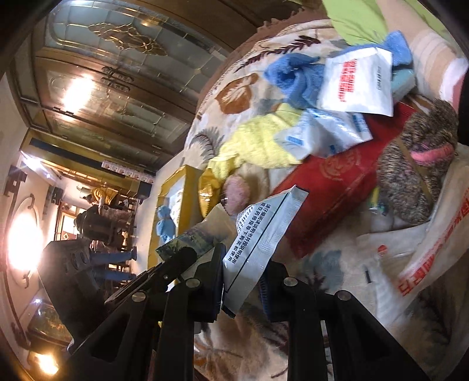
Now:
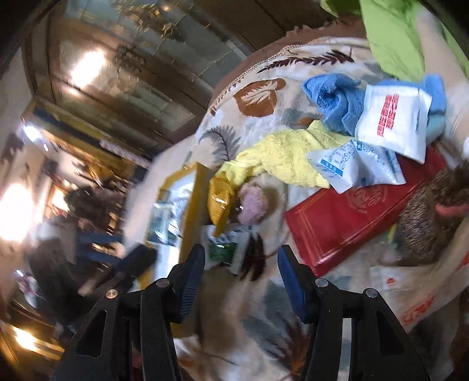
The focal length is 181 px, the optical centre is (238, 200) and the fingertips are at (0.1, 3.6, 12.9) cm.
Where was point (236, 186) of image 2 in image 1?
[221, 180]
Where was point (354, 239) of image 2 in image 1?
[334, 209]
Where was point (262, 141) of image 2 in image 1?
[235, 133]
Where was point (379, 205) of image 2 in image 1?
[354, 170]
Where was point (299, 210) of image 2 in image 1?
[279, 191]
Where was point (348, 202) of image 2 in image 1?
[322, 173]
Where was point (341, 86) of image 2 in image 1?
[298, 65]
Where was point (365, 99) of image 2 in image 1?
[325, 71]
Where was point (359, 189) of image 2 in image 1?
[331, 157]
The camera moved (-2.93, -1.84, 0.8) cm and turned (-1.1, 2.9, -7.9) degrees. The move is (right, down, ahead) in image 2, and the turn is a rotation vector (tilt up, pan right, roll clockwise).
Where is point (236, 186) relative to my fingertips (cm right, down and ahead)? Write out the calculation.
In image 1: (221, 180)
Lens distortion: small
Corrected for the turn = (221, 180) rotated by (1.1, -2.9, 7.9) degrees = (215, 174)
Shift in x = 215 - 236 = -21 px
Pixels from centre = 215 - 238 = -23 px
Depth = (focal length * move right - pixels from centre * move ahead) / shift = (181 * (-2.93) - (-23) * 0.8) / (-21) = (-530.33 - (-18.4)) / (-21) = -511.93 / (-21) = 24.4 cm
Right of the camera = (x - centre x) * depth / focal length = (236 - 238) * 24.4 / 181 = -0.3 cm
Down from the camera = (y - centre y) * depth / focal length = (186 - 200) * 24.4 / 181 = -1.9 cm
Offset = (right, down, depth) - fingertips = (-0.3, -1.9, 24.4) - (0.1, 3.6, 12.9) = (-0.4, -5.5, 11.5) cm
Would closing now pinch that exact spot? no
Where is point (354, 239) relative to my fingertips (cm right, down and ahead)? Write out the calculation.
In image 1: (334, 209)
Lens distortion: too large to triangulate
Depth ≈ 12.8 cm
Right of the camera ≈ 9.9 cm
Down from the camera ≈ 3.3 cm
Offset = (right, down, depth) - fingertips = (9.9, 3.3, 12.8) - (0.1, 3.6, 12.9) = (9.8, -0.3, -0.1) cm
Would closing now pinch that exact spot? no
